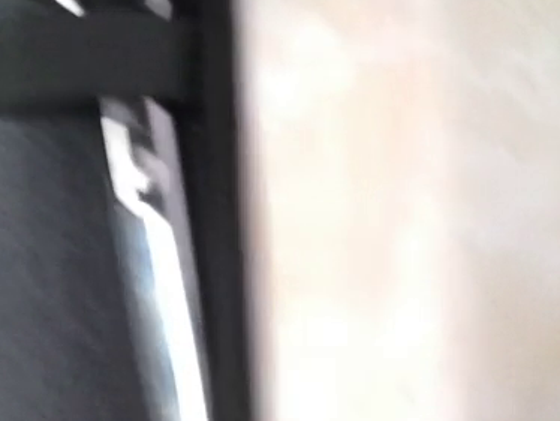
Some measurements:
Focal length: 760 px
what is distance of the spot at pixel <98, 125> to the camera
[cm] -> Around 15.3 cm
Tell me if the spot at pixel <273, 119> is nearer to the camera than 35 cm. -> Yes
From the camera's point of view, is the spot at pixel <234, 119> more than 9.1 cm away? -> Yes
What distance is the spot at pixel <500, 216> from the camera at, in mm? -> Around 175 mm
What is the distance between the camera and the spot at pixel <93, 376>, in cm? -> Around 14.4 cm
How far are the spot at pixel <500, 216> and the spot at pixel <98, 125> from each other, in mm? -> Around 93 mm
